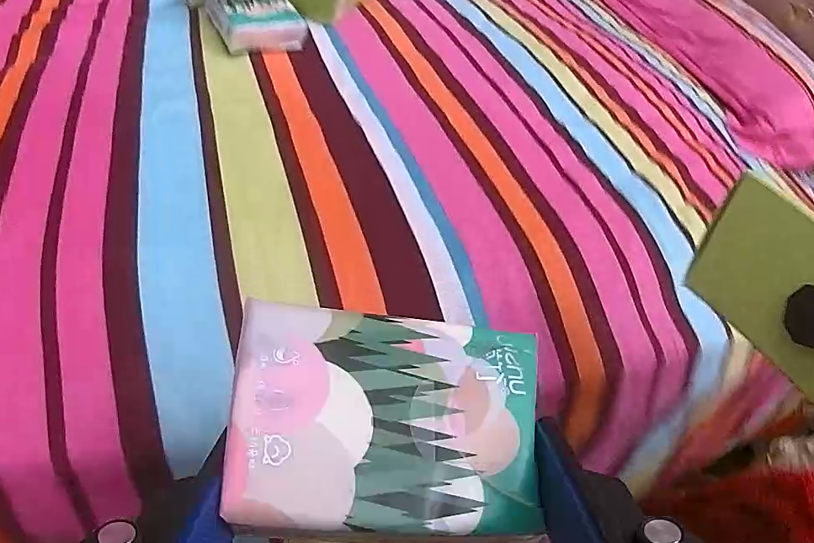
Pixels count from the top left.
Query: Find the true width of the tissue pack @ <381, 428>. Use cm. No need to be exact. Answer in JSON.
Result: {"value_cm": 6}
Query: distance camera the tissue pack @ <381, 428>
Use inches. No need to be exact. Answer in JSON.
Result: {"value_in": 4}
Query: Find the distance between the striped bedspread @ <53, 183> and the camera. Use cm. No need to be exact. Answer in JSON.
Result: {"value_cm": 19}
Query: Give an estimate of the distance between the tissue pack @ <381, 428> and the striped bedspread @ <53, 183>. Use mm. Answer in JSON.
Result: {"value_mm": 194}
